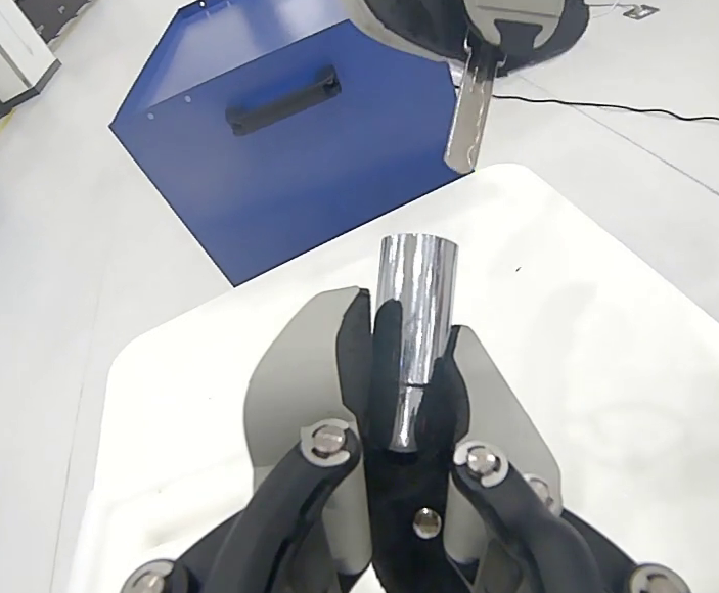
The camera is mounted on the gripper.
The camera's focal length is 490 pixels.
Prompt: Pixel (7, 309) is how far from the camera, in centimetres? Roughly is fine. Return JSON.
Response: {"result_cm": 232}

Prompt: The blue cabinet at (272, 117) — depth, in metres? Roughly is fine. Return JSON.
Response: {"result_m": 0.61}

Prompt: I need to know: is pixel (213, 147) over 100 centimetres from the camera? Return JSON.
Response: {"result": false}

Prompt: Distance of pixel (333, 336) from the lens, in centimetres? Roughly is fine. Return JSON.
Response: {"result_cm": 11}

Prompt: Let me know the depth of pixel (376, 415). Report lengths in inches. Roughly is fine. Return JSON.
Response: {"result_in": 4}

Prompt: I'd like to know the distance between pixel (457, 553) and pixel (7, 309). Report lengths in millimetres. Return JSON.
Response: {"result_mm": 2749}

